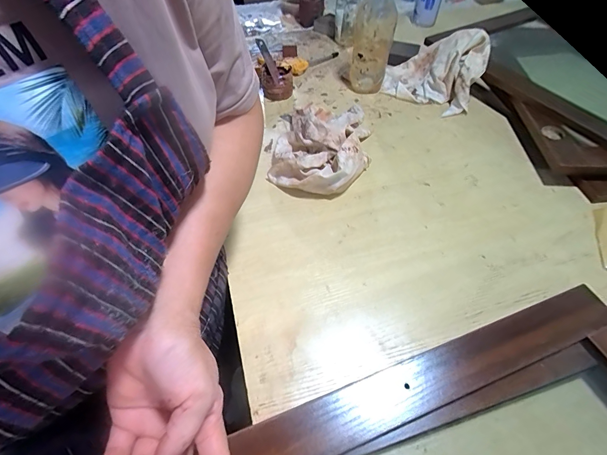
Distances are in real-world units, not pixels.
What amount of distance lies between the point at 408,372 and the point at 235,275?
231 millimetres

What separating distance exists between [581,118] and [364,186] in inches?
14.06

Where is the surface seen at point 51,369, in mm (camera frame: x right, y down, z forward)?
(-131, 74, 166)

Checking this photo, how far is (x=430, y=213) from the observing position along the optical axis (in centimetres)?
47.4

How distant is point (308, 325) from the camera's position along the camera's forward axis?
0.379 meters

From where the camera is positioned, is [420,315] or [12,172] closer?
[12,172]

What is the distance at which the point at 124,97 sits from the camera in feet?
0.556

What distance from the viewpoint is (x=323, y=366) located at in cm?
34.9

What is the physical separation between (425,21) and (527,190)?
63.2cm

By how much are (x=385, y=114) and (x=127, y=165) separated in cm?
54.7

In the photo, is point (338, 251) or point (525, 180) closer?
point (338, 251)

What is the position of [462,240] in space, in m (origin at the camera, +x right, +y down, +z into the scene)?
(0.221, 0.019, 0.447)

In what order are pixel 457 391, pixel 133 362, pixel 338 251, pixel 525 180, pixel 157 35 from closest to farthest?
pixel 157 35, pixel 133 362, pixel 457 391, pixel 338 251, pixel 525 180

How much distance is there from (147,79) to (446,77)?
0.636 meters

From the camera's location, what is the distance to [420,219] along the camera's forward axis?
471mm

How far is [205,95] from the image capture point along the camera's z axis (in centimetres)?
23.4

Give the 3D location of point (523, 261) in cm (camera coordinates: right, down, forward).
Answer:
(29.3, 4.5, 42.9)

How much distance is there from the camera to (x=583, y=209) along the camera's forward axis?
46.8cm

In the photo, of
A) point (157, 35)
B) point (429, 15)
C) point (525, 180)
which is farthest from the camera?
point (429, 15)

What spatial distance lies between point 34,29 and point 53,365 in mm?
161

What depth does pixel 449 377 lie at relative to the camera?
0.961ft

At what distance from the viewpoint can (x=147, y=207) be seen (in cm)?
19.7

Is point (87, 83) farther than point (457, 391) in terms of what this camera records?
No
